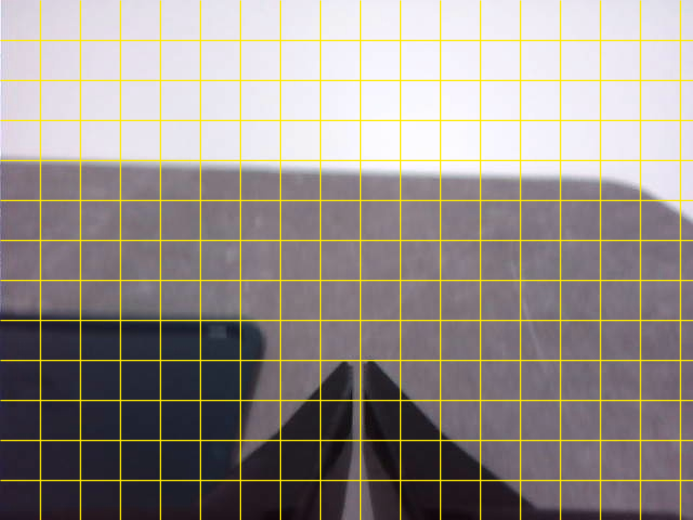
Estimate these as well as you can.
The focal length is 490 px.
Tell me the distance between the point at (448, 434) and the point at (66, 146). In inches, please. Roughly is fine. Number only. 26
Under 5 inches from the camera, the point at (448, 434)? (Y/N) N
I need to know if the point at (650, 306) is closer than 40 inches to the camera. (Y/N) Y
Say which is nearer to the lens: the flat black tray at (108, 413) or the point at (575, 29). flat black tray at (108, 413)
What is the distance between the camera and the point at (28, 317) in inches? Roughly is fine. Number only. 15
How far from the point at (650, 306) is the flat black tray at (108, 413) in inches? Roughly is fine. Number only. 18
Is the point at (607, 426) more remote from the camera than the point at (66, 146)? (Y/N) N
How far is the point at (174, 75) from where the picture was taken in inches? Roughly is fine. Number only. 26
